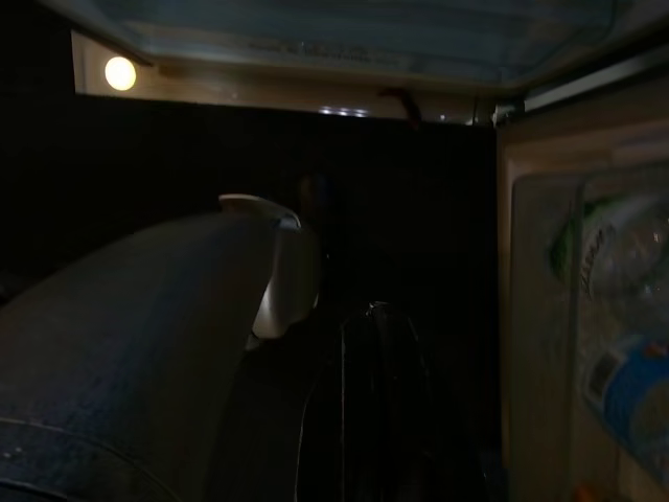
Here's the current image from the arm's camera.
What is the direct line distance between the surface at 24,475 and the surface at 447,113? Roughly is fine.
63 cm
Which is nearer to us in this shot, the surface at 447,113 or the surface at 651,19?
the surface at 651,19
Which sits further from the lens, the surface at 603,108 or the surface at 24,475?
the surface at 603,108
